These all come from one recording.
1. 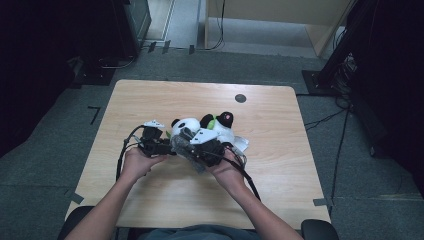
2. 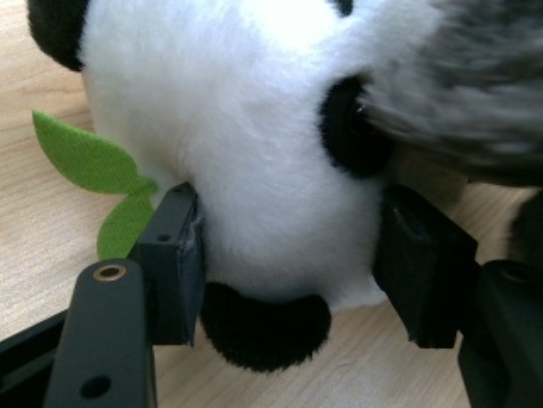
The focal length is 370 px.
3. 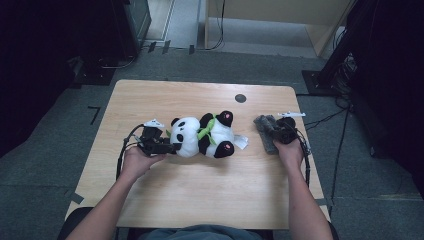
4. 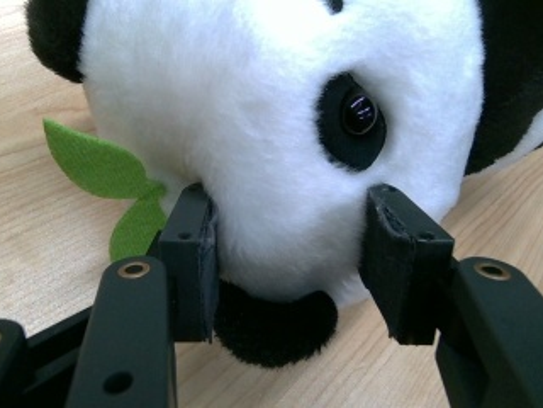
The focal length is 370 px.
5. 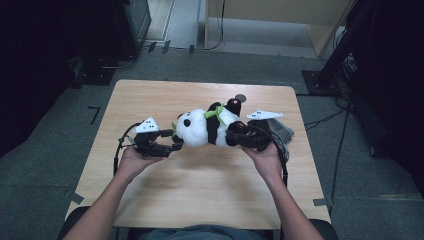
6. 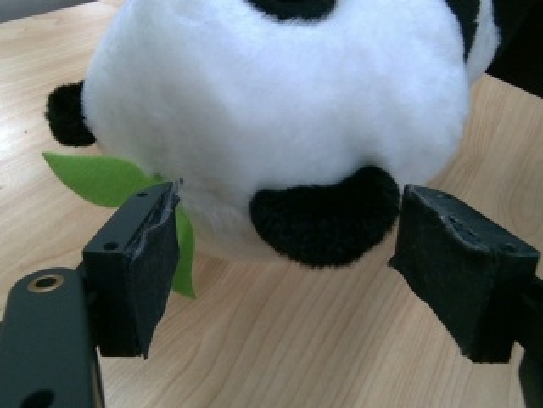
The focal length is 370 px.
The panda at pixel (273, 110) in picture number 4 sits 8.7 centimeters from the camera.
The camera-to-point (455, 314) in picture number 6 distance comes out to 8.1 centimeters.
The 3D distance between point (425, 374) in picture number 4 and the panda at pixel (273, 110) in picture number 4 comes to 14.1 centimeters.
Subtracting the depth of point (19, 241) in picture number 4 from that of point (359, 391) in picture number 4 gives 2.2 centimeters.
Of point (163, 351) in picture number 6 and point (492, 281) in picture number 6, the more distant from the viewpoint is point (163, 351) in picture number 6.
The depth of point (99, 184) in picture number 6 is 14.6 centimeters.
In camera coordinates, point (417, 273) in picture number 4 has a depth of 7.2 centimeters.
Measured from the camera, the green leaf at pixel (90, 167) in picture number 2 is 11.0 centimeters away.
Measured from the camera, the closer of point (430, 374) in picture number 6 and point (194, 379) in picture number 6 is point (194, 379) in picture number 6.
